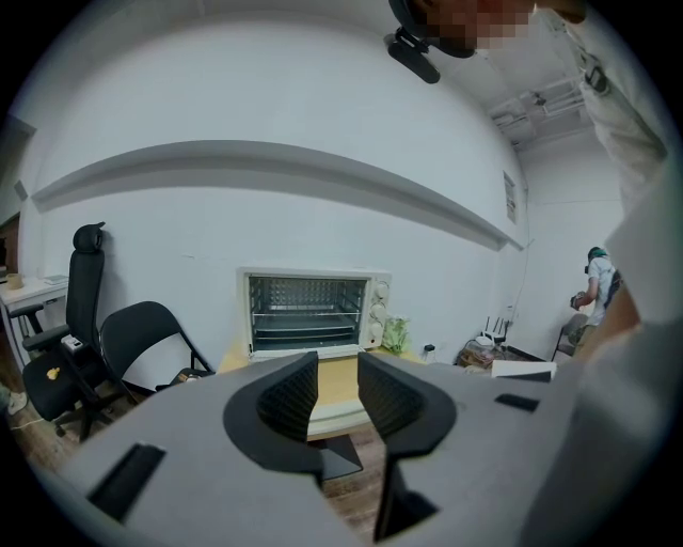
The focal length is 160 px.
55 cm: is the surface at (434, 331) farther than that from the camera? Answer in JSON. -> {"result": true}
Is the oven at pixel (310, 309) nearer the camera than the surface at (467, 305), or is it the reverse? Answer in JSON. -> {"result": "oven at pixel (310, 309)"}
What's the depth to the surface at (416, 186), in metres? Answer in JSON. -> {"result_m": 0.807}
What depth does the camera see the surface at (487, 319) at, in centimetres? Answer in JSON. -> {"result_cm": 153.2}
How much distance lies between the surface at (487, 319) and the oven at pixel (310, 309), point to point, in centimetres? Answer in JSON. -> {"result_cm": 214.9}
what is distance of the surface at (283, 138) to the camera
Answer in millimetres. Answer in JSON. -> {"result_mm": 544}
